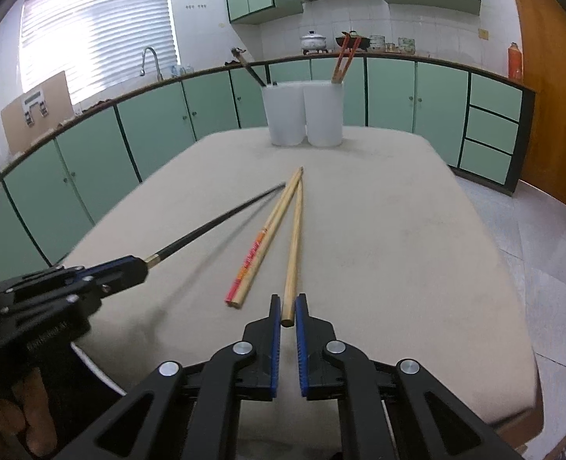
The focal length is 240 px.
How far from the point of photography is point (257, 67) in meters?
1.777

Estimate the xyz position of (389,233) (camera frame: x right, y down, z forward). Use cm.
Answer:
(10.4, 0.3, 22.0)

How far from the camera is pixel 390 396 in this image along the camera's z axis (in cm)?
6.0

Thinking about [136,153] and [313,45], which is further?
[313,45]

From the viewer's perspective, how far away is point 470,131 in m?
1.098

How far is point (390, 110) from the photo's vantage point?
1421 millimetres

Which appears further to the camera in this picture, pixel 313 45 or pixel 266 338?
pixel 313 45

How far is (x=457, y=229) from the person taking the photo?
0.210m

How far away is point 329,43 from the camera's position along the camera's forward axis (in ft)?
5.828

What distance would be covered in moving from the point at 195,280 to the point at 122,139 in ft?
4.946

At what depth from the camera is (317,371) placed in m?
0.070

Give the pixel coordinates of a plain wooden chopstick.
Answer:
(295,243)

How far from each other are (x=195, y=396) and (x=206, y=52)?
2640 millimetres

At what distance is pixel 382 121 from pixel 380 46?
1.965 feet

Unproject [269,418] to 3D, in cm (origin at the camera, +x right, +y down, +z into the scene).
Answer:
(-0.8, 10.9, 10.7)

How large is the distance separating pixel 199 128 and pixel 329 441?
1.841 m

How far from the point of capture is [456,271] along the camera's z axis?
168mm

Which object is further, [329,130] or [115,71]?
[115,71]
